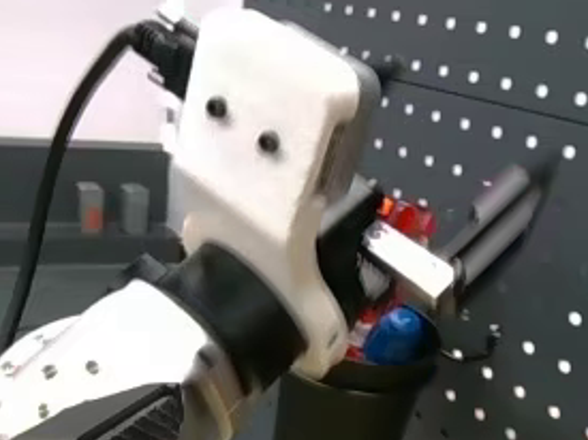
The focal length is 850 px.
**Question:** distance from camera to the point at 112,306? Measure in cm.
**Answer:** 24.5

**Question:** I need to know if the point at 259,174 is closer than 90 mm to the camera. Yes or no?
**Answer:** No

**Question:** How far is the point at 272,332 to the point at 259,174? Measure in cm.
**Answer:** 4.9

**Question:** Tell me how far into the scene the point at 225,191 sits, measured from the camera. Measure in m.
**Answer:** 0.227

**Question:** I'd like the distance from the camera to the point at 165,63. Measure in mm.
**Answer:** 254

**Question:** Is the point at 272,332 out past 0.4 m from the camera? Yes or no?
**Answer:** No

